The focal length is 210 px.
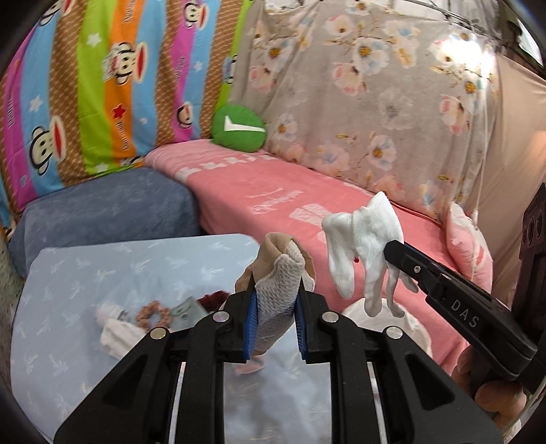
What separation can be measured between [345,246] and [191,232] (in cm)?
79.0

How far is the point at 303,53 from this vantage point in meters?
0.888

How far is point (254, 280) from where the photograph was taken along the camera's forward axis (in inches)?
4.05

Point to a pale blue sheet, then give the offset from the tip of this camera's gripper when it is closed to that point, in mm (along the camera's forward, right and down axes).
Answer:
(102,273), offset (201, -383, 74)

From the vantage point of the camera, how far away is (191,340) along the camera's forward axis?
61mm

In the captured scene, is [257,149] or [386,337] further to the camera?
[257,149]

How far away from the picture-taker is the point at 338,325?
71 millimetres

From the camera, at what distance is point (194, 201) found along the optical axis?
0.794 metres

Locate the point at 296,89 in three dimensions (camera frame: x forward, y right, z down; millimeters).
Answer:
(1015, 107, -758)

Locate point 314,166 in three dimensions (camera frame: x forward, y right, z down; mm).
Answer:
(1190, 215, -336)

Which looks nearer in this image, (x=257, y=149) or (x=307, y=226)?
(x=307, y=226)

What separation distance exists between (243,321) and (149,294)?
36.8 centimetres

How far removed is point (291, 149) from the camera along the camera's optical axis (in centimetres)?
122.1

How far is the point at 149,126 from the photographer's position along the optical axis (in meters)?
0.789

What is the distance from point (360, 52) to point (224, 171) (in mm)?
930

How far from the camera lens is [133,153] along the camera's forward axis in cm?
80.3

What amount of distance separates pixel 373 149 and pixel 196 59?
3.378 feet

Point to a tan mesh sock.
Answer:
[280, 273]

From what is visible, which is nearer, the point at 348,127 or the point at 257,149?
the point at 348,127
